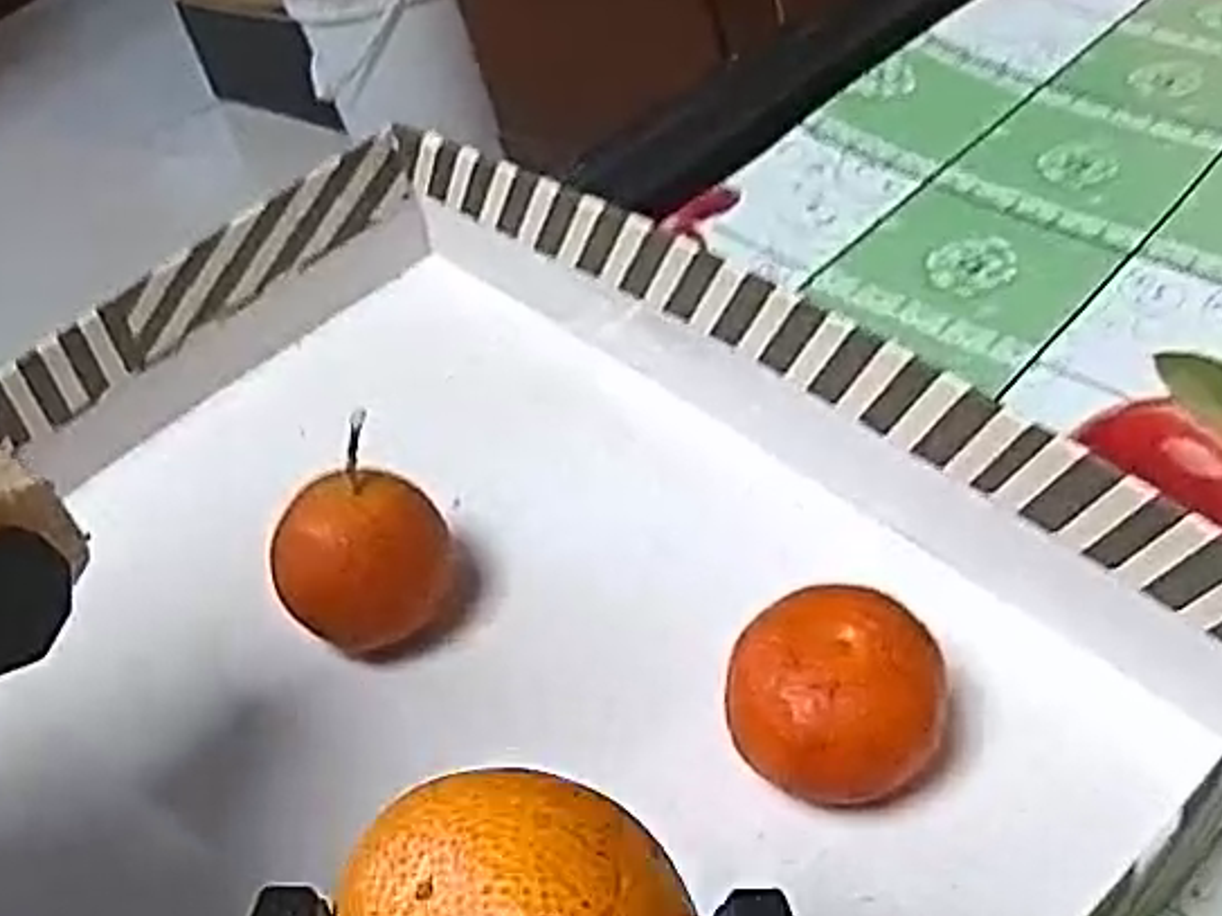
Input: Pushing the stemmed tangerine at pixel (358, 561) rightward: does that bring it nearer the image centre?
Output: yes
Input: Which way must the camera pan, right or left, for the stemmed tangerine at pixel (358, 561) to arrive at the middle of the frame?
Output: left
